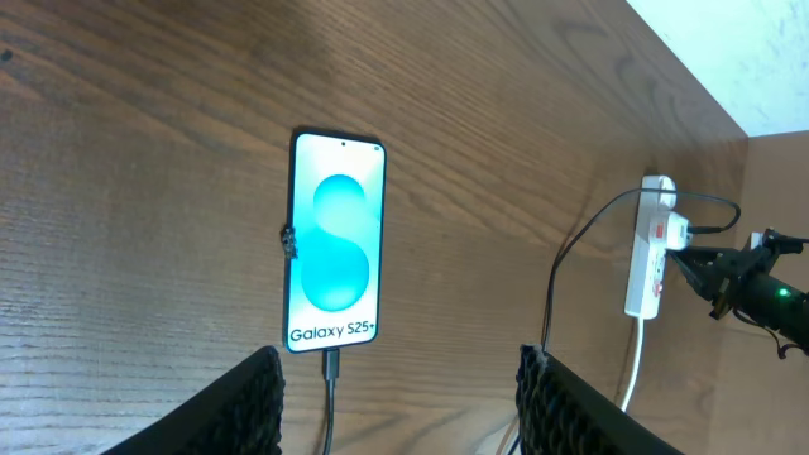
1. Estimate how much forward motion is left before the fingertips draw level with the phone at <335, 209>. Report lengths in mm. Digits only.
206
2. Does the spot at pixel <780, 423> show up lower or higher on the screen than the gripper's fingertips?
lower
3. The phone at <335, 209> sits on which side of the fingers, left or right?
left
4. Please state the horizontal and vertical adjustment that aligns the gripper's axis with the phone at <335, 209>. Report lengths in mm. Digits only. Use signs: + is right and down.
-52, 48
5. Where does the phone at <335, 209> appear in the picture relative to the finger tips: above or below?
above
